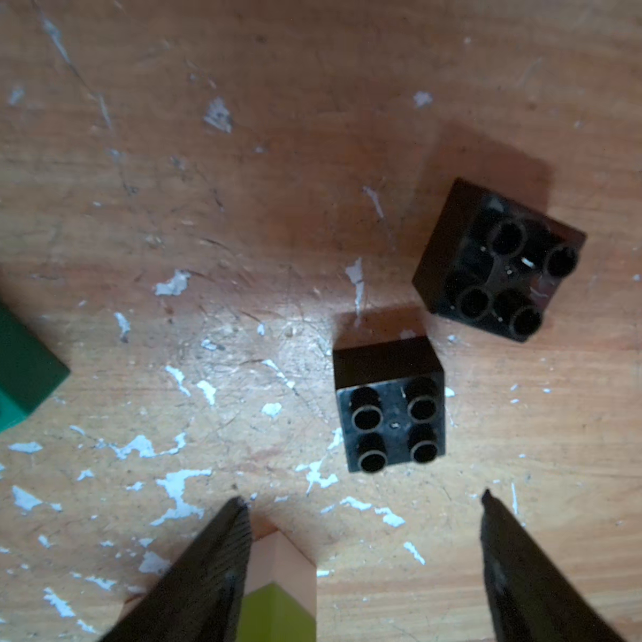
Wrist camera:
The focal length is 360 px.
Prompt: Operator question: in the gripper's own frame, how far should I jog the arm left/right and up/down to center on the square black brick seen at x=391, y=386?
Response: right 0.9 centimeters / up 2.4 centimeters

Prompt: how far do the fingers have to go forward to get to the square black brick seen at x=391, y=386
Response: 2.0 centimeters

